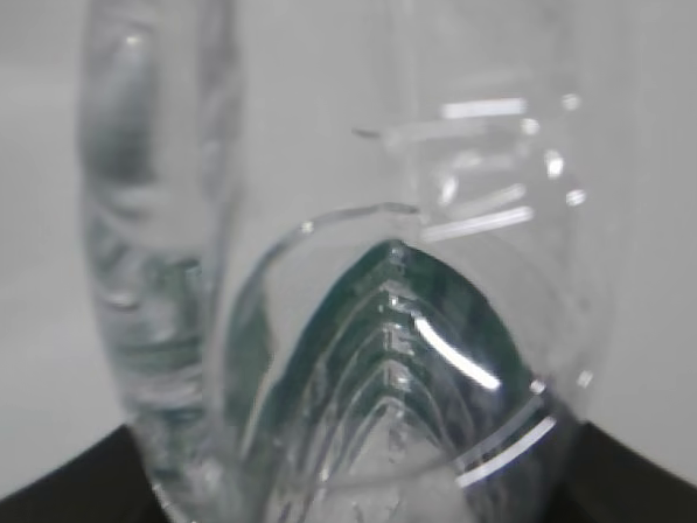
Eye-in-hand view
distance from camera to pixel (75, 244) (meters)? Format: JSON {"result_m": 0.258}
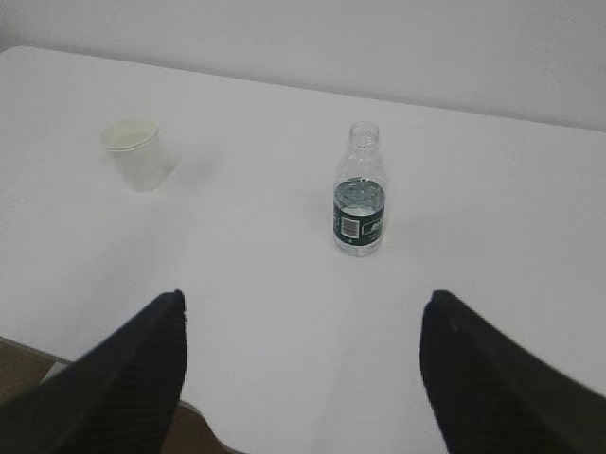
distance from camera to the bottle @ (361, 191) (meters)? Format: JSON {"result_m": 0.497}
